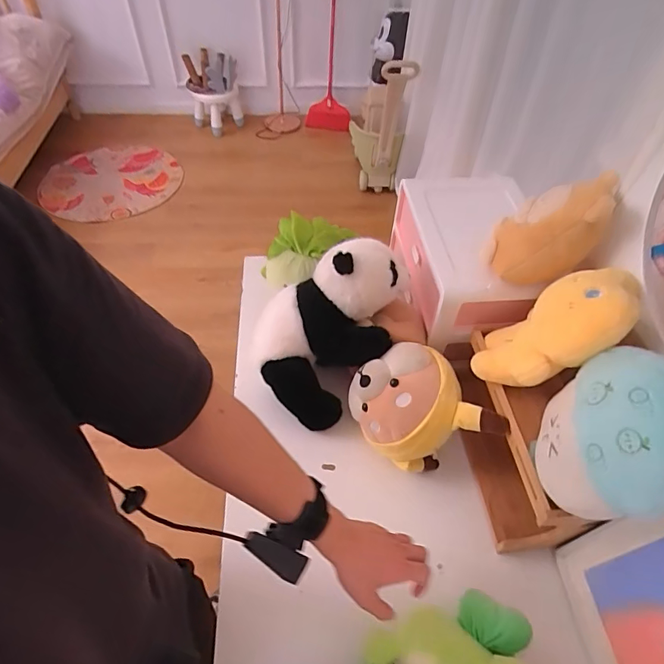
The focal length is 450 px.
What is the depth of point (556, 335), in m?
0.608
